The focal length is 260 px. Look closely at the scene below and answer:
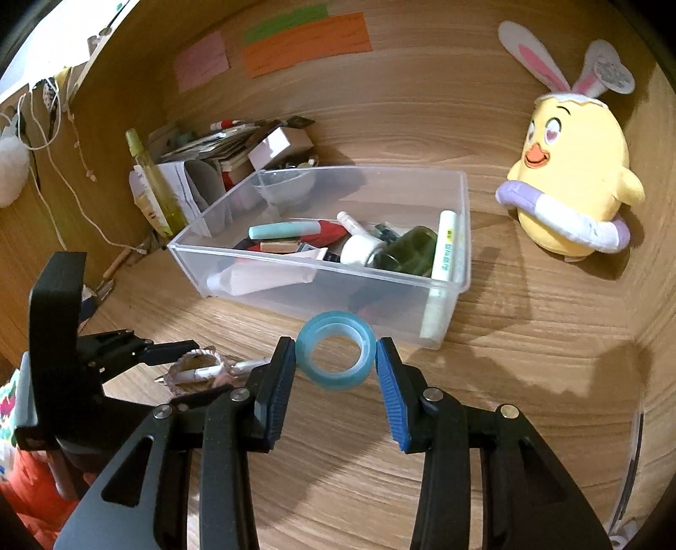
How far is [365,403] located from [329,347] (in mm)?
56

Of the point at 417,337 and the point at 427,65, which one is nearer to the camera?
the point at 417,337

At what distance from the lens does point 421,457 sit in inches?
4.99

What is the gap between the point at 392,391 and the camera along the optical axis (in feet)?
0.285

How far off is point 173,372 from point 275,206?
0.251 m

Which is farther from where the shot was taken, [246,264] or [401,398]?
[246,264]

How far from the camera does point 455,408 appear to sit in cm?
6.8

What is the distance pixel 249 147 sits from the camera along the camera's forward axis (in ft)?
1.152

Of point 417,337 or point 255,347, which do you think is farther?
point 255,347

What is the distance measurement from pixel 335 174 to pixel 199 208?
205mm

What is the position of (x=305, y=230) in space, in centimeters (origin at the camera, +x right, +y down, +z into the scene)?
(-2.8, -5.1, 25.8)

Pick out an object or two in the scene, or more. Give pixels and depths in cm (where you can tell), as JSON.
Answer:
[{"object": "clear bin", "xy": [461, 237]}, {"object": "blue tape roll", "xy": [336, 358], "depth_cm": 19.3}]

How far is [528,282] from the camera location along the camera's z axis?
0.653ft

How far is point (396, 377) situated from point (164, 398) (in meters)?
0.215

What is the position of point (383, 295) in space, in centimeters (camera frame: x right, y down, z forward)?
(3.0, 0.8, 15.5)

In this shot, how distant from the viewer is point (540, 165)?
168 millimetres

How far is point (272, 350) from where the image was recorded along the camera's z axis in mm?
208

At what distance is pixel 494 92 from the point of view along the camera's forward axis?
216 millimetres
